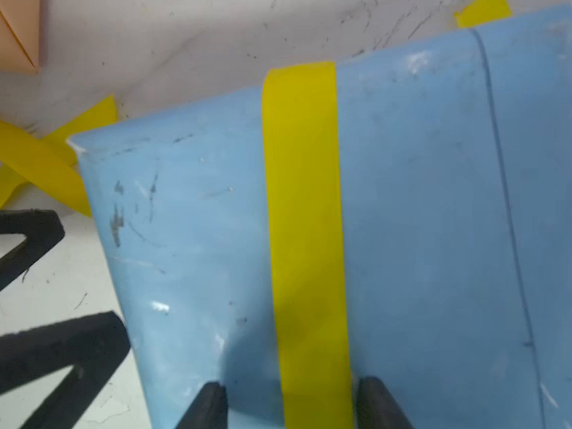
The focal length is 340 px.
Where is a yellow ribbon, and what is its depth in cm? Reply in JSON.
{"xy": [303, 223], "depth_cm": 8.8}
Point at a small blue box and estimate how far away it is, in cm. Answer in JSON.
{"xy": [439, 223], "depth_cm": 8.4}
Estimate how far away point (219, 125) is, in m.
0.09
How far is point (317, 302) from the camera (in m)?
0.09
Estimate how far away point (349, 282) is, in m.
0.09
